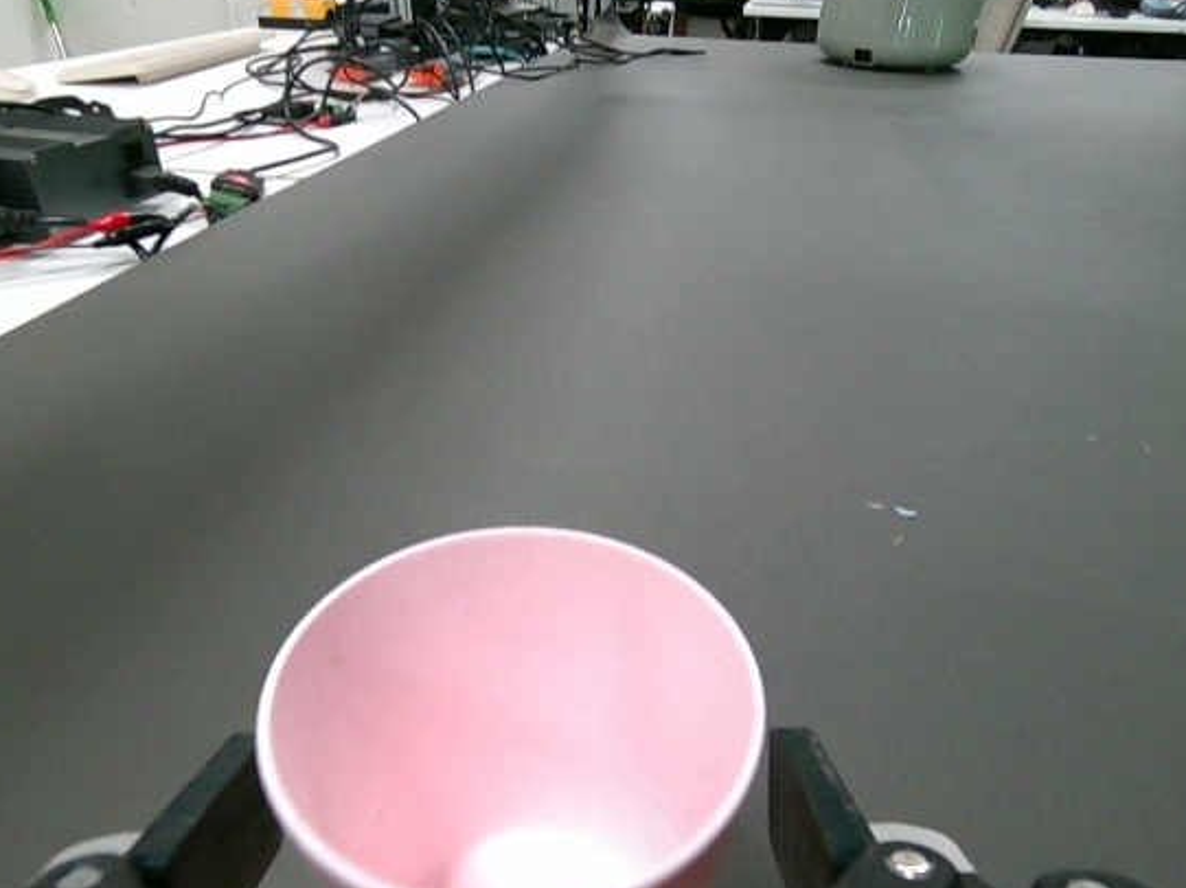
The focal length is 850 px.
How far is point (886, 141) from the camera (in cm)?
85.7
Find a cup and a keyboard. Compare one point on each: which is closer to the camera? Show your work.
Cup: at (514, 720), depth ≈ 17.2 cm
Keyboard: at (187, 53), depth ≈ 122.8 cm
Depths: 17.2 < 122.8
Closer: cup
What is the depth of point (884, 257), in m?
0.551
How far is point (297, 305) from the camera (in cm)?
46.8
